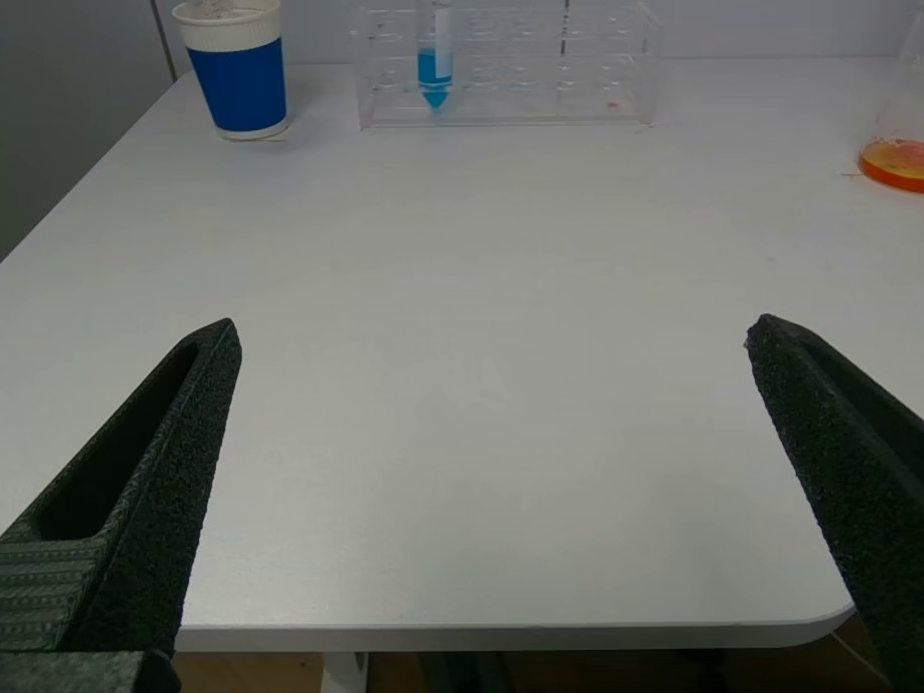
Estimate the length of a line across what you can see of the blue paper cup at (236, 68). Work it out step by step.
Actual span ≈ 6.6 cm
Edges: (194, 72), (283, 65)
Span in the image = sqrt((283 - 194)^2 + (72 - 65)^2) = 89 px
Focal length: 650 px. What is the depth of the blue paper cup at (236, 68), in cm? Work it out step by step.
Distance from the camera = focal length * actual span / span in the image = 650 * 6.6 / 89 = 48.2 cm
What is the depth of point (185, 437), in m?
0.095
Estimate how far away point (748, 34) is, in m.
0.644
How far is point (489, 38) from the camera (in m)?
0.559
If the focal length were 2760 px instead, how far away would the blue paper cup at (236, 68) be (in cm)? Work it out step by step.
Distance from the camera = focal length * actual span / span in the image = 2760 * 6.6 / 89 = 204.7 cm
